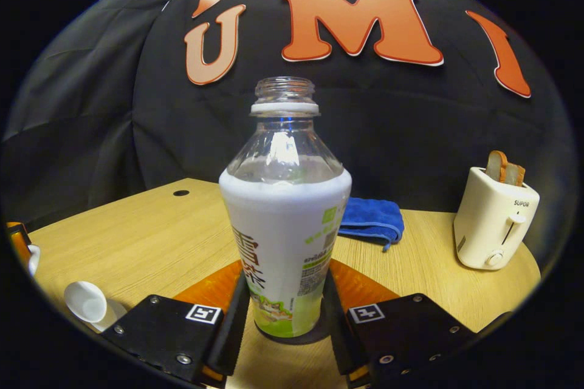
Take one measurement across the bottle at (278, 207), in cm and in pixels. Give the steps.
Physical span: about 5.5 cm
Edge pixels: (230, 221), (350, 189)
Apparent span = sqrt((350 - 230)^2 + (221 - 189)^2) = 124 px
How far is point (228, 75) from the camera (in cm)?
47.3
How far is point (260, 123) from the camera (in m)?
0.088
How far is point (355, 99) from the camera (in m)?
0.390
